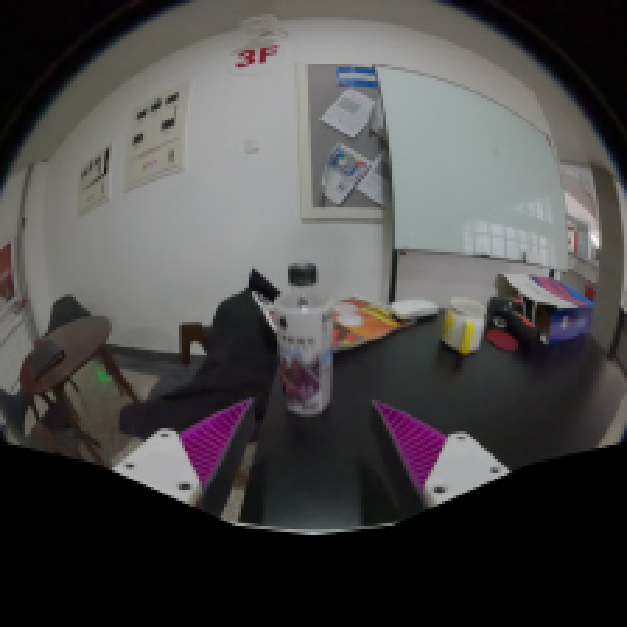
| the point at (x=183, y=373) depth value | 993 mm |
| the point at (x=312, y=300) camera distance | 260 mm |
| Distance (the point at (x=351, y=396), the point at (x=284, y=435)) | 114 mm |
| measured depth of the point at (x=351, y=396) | 334 mm |
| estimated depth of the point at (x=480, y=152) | 667 mm |
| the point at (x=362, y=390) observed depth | 343 mm |
